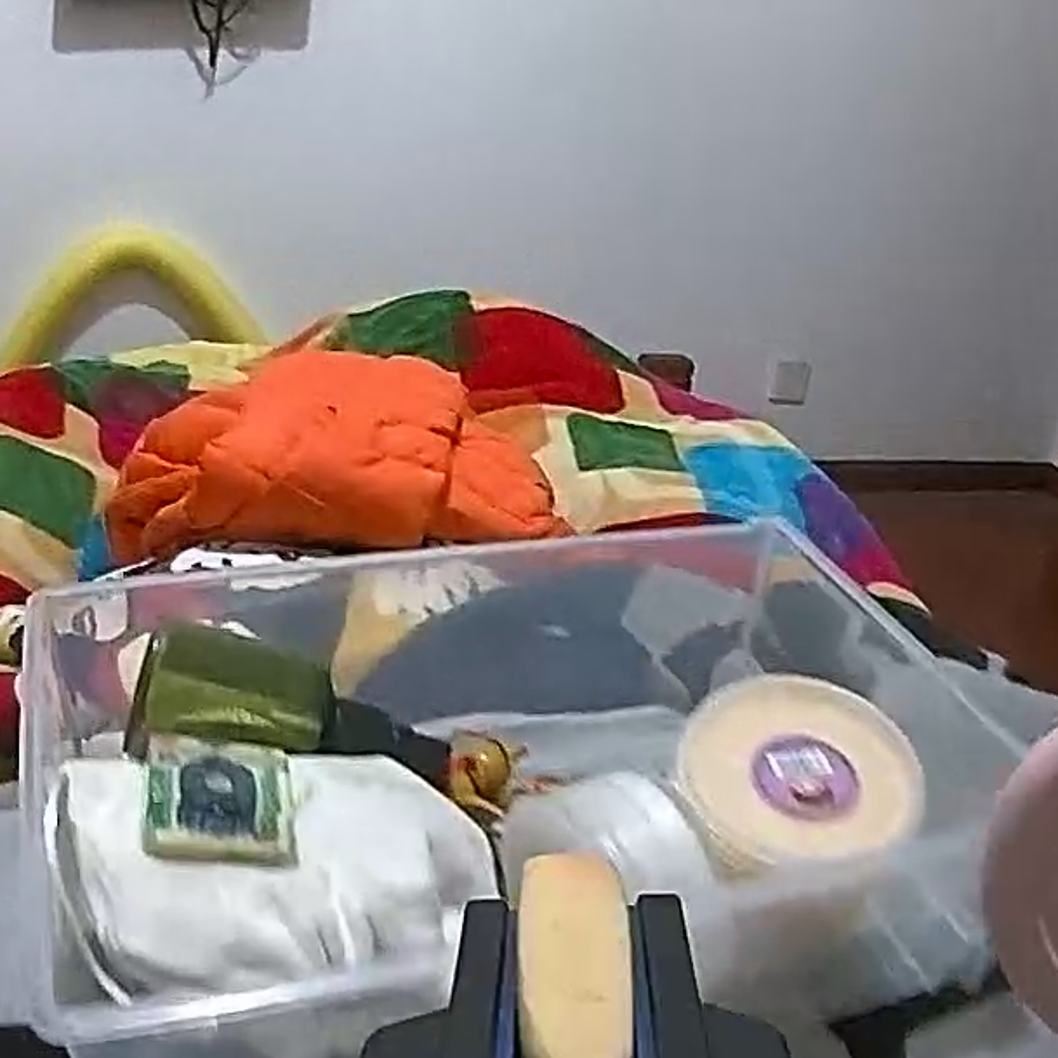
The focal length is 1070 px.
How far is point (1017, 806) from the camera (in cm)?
14.2
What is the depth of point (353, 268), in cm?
173.5
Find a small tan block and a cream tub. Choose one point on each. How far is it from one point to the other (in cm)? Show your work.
Small tan block: pixel (572, 996), depth ≈ 10.1 cm
Cream tub: pixel (806, 784), depth ≈ 26.8 cm
Offset across the image ≈ 5.9 cm
Depth offset = 26.8 − 10.1 = 16.7 cm
Total distance = √(offset across the image² + depth offset²) = √(5.9² + 16.7²) = 17.7 cm
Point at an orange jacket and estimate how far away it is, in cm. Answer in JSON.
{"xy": [320, 462], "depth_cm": 52.2}
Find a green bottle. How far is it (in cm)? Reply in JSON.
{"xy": [233, 697], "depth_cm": 26.9}
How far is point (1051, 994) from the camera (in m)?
0.144
